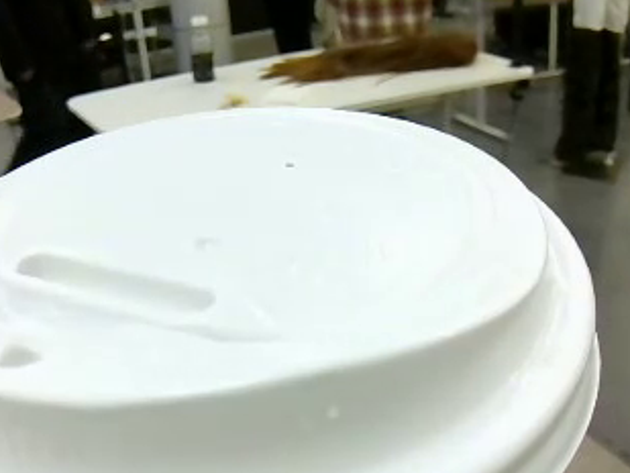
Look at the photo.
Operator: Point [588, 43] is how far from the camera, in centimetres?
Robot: ~347.8 centimetres
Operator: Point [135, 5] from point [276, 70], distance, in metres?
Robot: ~3.357 metres
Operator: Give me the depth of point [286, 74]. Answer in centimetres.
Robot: ~200.1 centimetres
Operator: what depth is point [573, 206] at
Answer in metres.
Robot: ~3.366 metres
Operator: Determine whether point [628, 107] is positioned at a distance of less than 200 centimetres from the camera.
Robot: no
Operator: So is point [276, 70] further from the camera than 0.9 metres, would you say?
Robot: yes
